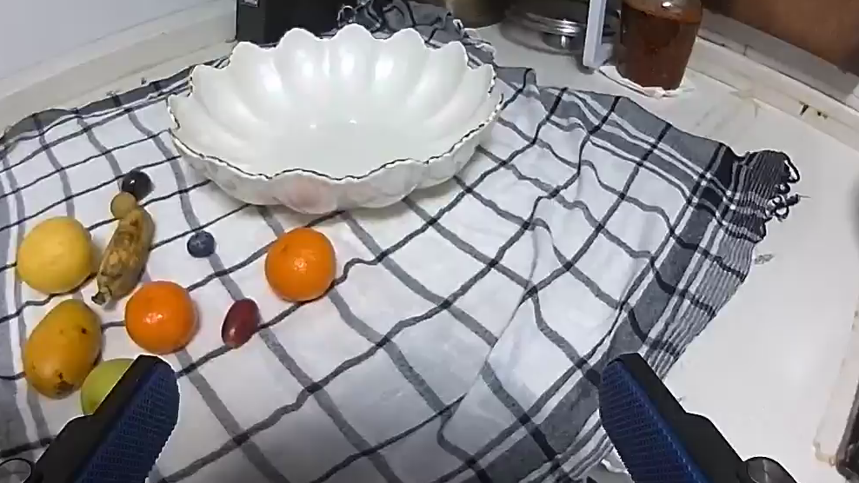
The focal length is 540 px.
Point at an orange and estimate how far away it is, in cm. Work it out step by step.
Position in the image: (300, 264)
Edge pixels: (300, 228), (300, 301)
Apparent span = 301 - 228 = 73 px
Actual span: about 4.6 cm
Depth = focal length * actual span / apparent span = 540 * 4.6 / 73 = 34.0 cm
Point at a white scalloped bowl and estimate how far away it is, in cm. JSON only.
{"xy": [353, 119], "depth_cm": 52.2}
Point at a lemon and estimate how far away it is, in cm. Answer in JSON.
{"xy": [54, 252], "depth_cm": 32.1}
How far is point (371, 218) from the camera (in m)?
0.407
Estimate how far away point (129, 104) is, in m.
0.579
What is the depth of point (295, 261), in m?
0.324
